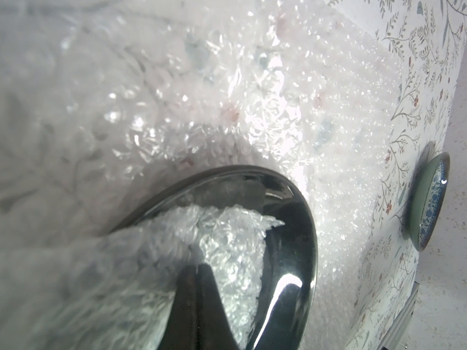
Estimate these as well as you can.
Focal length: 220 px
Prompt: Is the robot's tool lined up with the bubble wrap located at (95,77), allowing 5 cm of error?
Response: No

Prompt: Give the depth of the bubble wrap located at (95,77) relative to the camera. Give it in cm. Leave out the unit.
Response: 6.3

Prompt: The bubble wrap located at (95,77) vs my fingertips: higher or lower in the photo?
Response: Higher

